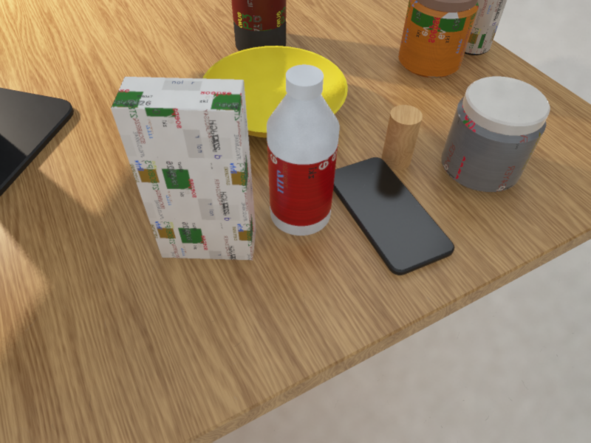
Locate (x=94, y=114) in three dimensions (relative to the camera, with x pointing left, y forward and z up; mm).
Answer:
(253, 609, 135)

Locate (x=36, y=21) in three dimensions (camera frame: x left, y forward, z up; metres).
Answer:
(0.407, 0.757, 0.315)

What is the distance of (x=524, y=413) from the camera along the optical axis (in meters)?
1.077

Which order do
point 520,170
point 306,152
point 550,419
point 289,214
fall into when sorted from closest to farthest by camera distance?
point 306,152 → point 289,214 → point 520,170 → point 550,419

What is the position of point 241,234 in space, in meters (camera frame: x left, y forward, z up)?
(0.049, 0.436, -0.012)

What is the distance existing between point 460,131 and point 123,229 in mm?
360

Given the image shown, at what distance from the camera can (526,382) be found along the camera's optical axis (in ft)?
3.683

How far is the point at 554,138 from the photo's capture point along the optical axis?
59.0cm

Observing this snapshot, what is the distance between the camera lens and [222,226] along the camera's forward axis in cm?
42.8

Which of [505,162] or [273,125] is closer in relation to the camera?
[273,125]

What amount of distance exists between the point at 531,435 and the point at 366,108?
33.64 inches

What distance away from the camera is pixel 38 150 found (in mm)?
556

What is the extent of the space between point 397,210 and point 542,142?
0.747ft

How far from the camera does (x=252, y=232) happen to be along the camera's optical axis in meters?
0.453

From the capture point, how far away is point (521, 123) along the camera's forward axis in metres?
0.458

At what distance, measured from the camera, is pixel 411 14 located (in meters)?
0.625

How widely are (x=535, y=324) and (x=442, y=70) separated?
33.00 inches

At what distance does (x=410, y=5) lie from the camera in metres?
0.625

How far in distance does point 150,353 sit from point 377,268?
220 millimetres

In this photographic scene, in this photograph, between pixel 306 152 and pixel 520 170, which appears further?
pixel 520 170

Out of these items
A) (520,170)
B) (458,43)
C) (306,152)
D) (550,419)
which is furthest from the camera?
(550,419)

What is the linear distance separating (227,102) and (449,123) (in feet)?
1.195
